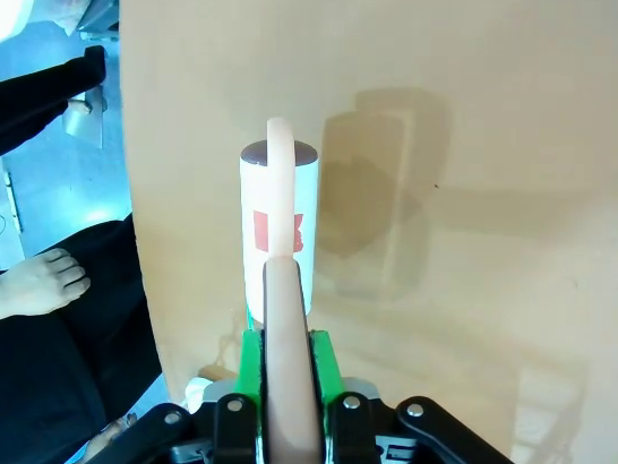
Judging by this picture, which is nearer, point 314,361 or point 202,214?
point 314,361

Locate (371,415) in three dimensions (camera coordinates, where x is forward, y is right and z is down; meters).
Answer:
(0.097, 0.016, 0.047)

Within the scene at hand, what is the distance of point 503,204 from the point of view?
212mm

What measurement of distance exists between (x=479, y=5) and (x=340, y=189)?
0.460 feet

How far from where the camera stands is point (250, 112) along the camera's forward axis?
0.881 feet

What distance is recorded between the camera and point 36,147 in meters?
1.821

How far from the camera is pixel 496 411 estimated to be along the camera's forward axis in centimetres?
26.2

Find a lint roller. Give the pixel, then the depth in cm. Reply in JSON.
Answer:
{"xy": [276, 231], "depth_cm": 17.1}

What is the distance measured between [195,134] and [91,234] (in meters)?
0.517

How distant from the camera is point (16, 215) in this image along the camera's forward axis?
2196mm

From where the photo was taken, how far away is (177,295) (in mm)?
380

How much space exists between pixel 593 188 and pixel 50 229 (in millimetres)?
2464

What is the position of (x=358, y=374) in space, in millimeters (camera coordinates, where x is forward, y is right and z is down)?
(311, 39, 112)

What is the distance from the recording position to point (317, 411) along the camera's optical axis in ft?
0.367

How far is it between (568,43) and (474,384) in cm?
22.7

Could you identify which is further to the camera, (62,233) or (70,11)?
(62,233)

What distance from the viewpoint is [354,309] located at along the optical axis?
0.290 meters

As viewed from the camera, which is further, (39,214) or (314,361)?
(39,214)
